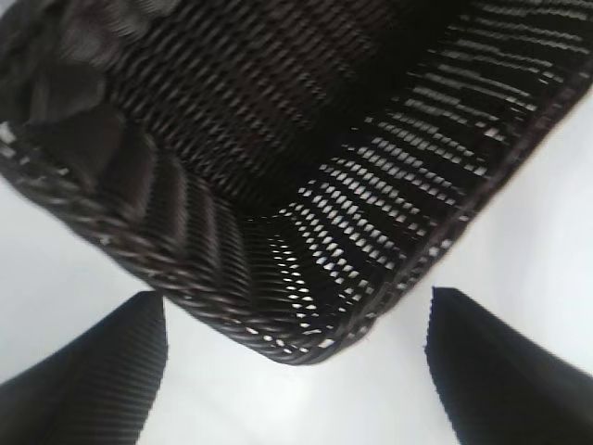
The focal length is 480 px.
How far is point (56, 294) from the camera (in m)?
0.26
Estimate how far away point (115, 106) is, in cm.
24.9
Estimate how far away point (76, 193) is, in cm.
15.9
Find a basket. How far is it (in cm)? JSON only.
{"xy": [233, 316], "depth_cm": 20.1}
